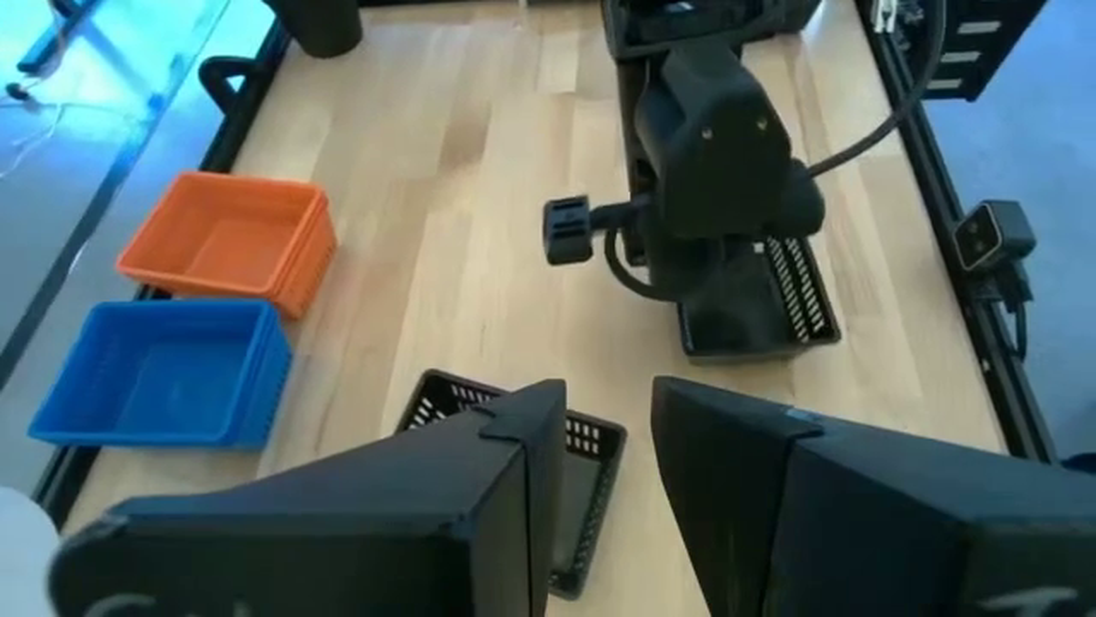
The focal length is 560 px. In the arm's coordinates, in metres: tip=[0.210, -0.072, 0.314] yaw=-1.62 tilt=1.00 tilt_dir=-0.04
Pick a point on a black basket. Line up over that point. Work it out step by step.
Black basket: at (447, 393)
Spot straight below the gripper: below the picture
Offset right in the picture ~ -0.094 m
Offset up in the picture ~ 0.153 m
Picture right, in the arm's axes = (cos(yaw), sin(yaw)) = (cos(-1.62), sin(-1.62)) = (-0.049, -0.999)
Picture up, in the arm's axes = (-sin(yaw), cos(yaw)) = (0.999, -0.049)
Move = offset right * picture right + offset up * picture up = -0.094 * (-0.049, -0.999) + 0.153 * (0.999, -0.049) = (0.157, 0.086) m
New position = tip + move = (0.210, -0.072) + (0.157, 0.086) = (0.367, 0.014) m
Length of the move = sqrt(0.157**2 + 0.086**2) = 0.179 m
Lined up before moving (within 0.02 m)? 0.179 >= 0.02, so no
